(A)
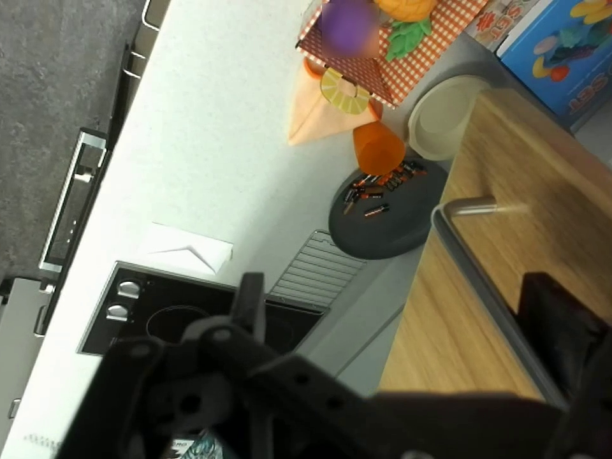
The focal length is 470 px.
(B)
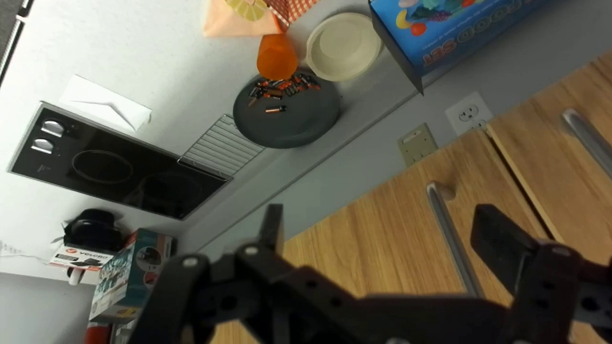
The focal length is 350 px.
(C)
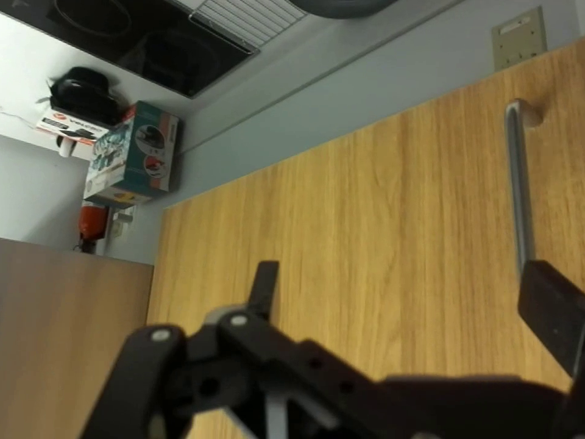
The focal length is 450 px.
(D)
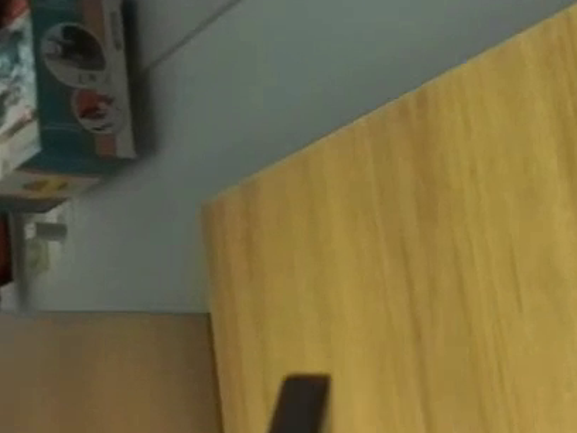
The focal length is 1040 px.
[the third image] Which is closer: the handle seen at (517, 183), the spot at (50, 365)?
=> the handle seen at (517, 183)
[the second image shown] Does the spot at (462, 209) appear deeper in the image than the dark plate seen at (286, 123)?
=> no
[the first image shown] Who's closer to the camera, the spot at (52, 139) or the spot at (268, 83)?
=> the spot at (268, 83)
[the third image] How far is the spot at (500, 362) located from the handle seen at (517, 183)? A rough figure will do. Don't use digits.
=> nine centimetres
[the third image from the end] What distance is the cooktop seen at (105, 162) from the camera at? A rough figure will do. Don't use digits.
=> ninety-six centimetres
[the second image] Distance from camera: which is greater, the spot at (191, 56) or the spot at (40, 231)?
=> the spot at (40, 231)
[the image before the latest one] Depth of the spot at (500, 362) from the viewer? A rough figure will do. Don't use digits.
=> twenty centimetres
